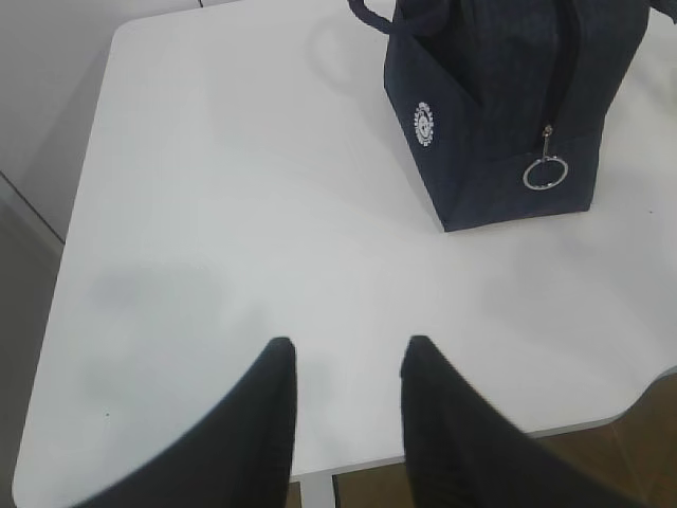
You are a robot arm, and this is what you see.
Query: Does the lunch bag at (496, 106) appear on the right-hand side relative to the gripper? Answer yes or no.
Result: yes
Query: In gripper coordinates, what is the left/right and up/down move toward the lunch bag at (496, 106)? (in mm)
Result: right by 96 mm; up by 34 mm
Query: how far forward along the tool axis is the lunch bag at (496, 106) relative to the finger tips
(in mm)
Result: about 240 mm
